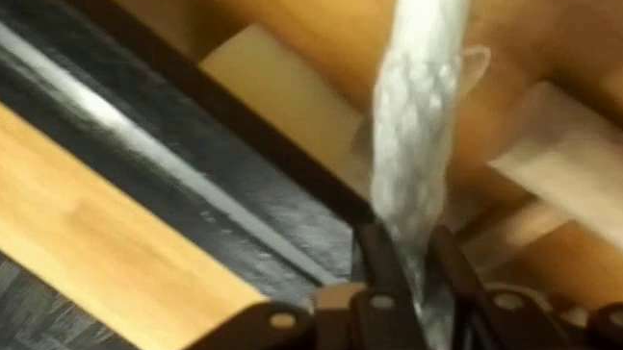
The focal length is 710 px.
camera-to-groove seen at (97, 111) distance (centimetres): 22.2
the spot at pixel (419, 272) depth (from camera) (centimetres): 16.5
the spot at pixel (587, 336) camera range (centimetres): 12.5
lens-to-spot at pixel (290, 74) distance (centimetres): 24.2
